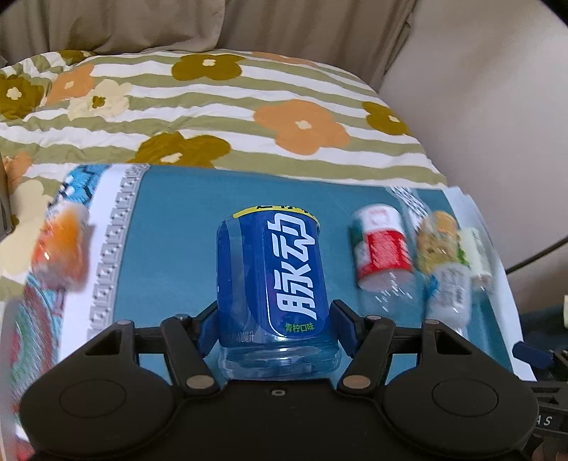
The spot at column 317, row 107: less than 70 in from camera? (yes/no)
yes
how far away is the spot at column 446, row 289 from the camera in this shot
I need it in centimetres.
27.3 cm
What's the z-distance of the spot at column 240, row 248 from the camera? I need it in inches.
4.9 in
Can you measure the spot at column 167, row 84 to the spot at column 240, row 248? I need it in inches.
34.4 in
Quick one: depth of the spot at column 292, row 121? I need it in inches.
28.6 in
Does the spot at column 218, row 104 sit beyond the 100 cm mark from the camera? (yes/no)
no
